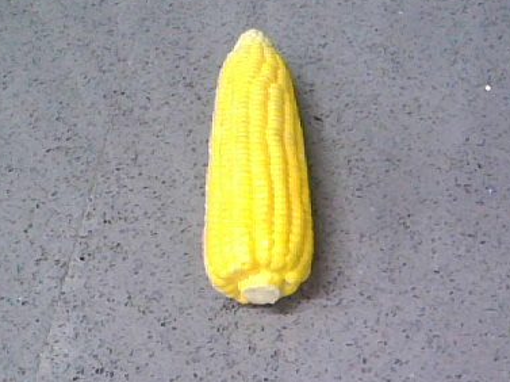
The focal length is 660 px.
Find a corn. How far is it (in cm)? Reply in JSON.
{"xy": [257, 239], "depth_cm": 29.7}
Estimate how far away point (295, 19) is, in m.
0.45
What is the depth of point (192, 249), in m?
0.35
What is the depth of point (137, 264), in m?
0.34
